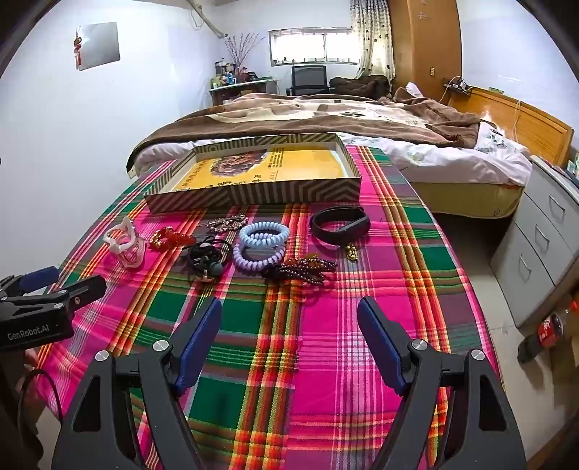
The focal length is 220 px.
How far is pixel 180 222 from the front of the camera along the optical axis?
28.6 cm

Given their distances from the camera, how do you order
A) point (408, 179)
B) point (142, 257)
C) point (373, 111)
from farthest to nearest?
point (373, 111)
point (408, 179)
point (142, 257)

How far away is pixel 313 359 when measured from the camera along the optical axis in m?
0.14

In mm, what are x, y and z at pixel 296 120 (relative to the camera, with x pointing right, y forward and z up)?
(37, 890, 547)

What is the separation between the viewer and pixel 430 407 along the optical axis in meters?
0.04

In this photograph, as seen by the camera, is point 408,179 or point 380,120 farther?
point 380,120

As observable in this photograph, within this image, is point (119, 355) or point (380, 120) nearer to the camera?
point (119, 355)

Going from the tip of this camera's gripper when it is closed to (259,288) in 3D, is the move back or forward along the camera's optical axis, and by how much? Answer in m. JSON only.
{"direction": "forward", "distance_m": 0.066}

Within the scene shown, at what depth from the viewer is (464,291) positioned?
16.4 centimetres

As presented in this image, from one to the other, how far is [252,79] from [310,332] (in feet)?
9.83

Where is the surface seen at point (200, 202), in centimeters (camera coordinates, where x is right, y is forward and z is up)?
(-12.4, 29.5, 5.7)

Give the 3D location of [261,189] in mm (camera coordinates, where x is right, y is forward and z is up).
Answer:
(-35, 281, 68)

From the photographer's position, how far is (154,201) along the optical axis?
0.969ft

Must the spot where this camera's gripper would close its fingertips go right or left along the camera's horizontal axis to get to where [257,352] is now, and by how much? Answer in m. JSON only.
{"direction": "left", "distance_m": 0.024}

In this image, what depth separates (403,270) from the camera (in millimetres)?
194

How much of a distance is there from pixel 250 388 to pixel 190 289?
11.1cm

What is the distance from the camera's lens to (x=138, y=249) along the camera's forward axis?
0.22m

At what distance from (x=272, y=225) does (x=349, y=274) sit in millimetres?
104

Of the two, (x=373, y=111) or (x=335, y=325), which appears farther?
(x=373, y=111)

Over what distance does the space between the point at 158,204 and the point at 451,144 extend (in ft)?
3.27

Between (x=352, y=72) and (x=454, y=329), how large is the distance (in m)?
3.00

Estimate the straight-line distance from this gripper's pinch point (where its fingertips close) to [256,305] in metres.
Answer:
0.06

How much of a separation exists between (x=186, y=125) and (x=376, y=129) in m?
0.86

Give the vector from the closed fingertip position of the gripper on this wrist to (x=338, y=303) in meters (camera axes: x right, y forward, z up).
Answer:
(0.041, 0.047, -0.014)

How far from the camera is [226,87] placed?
2101 mm

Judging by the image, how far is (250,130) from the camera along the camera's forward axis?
2.554ft

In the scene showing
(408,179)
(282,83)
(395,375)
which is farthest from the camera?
(282,83)
